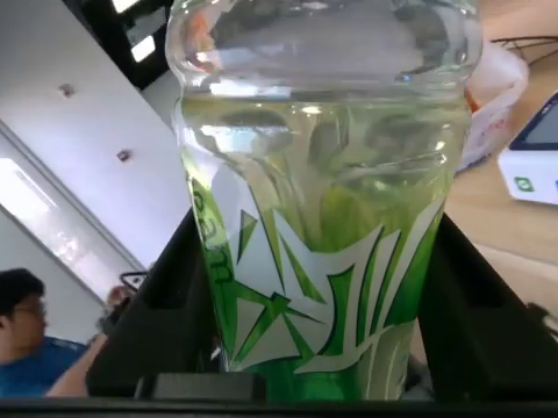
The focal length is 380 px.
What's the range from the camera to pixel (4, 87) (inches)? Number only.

117.1

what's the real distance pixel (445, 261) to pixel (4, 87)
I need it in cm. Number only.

373.8

